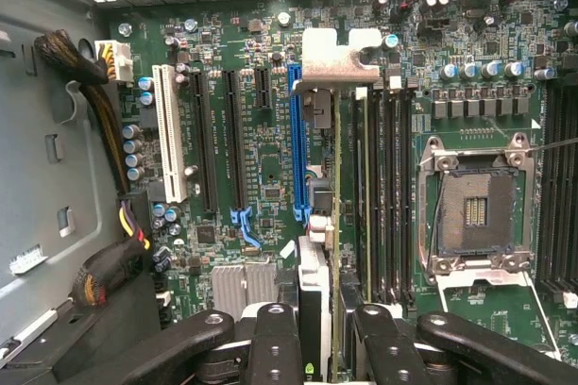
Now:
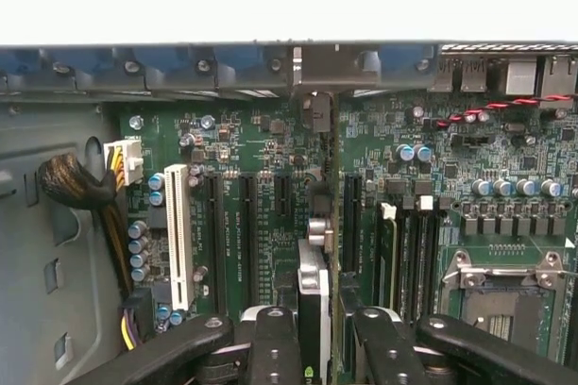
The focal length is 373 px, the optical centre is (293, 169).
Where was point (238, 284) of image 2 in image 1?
[227, 181]
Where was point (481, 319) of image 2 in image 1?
[457, 203]
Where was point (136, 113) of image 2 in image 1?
[125, 20]
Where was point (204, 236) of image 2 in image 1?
[193, 134]
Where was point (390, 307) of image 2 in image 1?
[370, 190]
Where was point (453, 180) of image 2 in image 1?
[422, 68]
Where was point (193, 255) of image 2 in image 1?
[183, 154]
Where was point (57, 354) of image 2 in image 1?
[60, 223]
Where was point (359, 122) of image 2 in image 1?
[330, 17]
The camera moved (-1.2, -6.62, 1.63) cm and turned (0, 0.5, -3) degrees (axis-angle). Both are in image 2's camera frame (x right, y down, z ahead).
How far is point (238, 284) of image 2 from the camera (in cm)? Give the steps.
Match in image 1: (227, 181)
Lens distortion: small
Without the rotation = (227, 181) rotated by (0, -0.5, 3) degrees = (223, 177)
Disparity in y = 177 − 284 = -107 px
Pixels from centre = 177 − 169 = 8 px
Depth = (focal length × move down − pixels from centre × move ahead) / disparity = (373 × (-6.62) − 8 × 1.63) / (-107) = (-2469.26 − 13.04) / (-107) = -2482.3 / (-107) = 23.2 cm
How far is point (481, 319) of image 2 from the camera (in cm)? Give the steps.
Match in image 1: (457, 203)
Lens distortion: small
Without the rotation = (457, 203) rotated by (0, -0.5, 3) degrees = (451, 211)
Disparity in y = 211 − 319 = -108 px
Pixels from centre = 211 − 169 = 42 px
Depth = (focal length × move down − pixels from centre × move ahead) / disparity = (373 × (-6.62) − 42 × 1.63) / (-108) = (-2469.26 − 68.46) / (-108) = -2537.72 / (-108) = 23.5 cm
